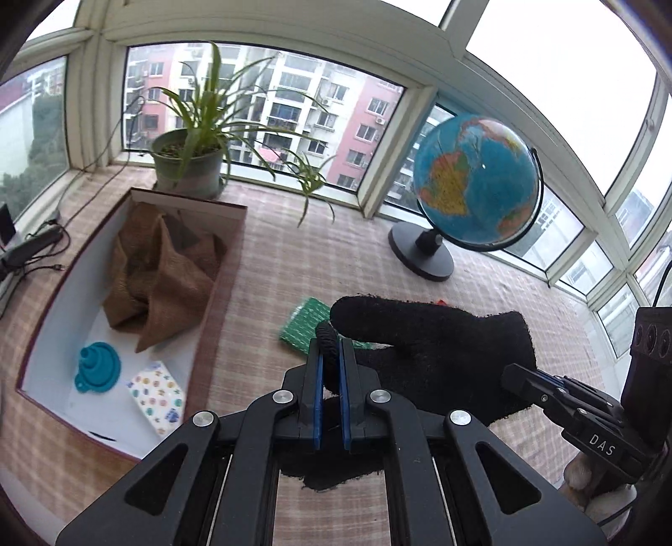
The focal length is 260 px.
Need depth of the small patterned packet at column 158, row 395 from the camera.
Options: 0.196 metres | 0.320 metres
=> 0.196 metres
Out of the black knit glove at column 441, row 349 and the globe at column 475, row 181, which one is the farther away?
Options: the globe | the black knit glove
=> the globe
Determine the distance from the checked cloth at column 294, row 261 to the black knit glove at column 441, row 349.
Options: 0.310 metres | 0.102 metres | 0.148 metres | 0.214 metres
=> 0.310 metres
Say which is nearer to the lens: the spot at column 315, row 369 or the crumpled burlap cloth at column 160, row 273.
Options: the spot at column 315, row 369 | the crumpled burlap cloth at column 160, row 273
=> the spot at column 315, row 369
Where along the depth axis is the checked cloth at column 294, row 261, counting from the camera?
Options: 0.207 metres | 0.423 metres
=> 0.423 metres
